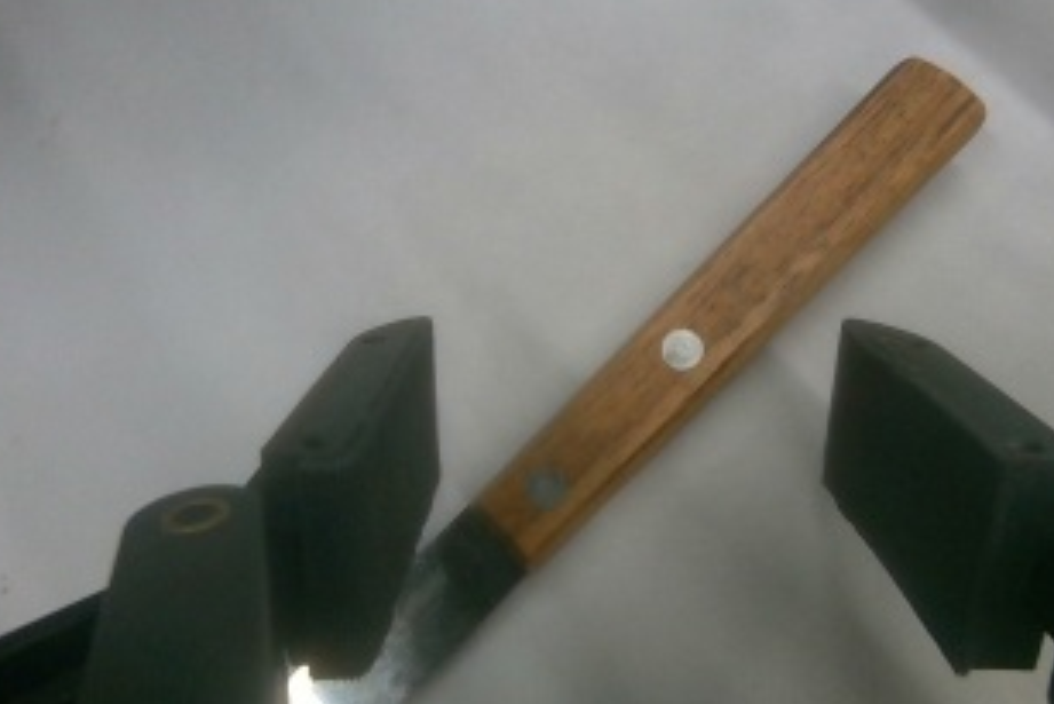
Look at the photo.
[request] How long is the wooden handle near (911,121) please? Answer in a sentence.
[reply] At full length, the wooden handle near (911,121) measures close to 95 mm.
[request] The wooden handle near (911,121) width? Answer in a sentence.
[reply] A grasp on the wooden handle near (911,121) requires a jaw opening of about 14 mm.
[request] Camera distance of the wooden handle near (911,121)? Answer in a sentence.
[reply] From where the picture was taken, the wooden handle near (911,121) is about 112 mm away.
